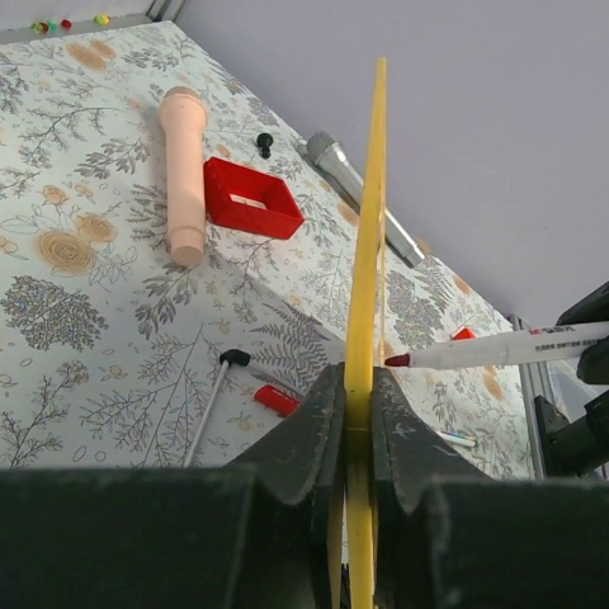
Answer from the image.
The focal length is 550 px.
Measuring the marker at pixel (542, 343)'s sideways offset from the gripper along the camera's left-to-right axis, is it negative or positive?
Positive
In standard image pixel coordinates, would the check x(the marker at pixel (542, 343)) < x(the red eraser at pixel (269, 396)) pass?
No
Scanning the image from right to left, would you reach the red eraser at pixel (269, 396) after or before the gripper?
After
